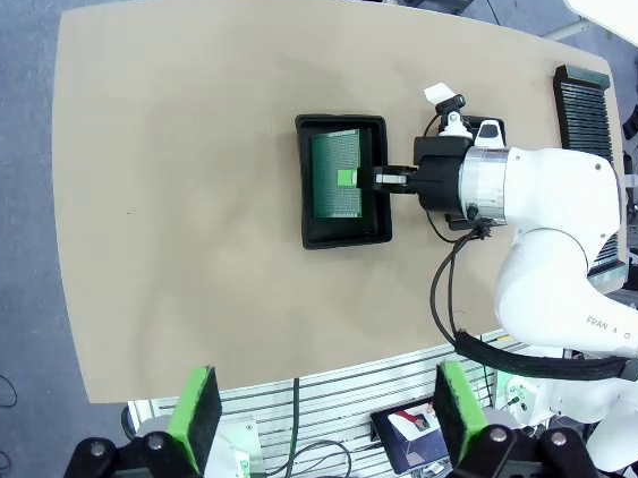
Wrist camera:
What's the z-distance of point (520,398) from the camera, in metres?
Around 0.871 metres.
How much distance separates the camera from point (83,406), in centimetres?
About 129.2 centimetres from the camera.
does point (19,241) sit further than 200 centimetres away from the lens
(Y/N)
N
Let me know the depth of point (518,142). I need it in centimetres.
About 70.5 centimetres.
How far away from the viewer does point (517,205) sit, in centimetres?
I'd say 38.8 centimetres.
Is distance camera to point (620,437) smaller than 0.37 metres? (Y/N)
N
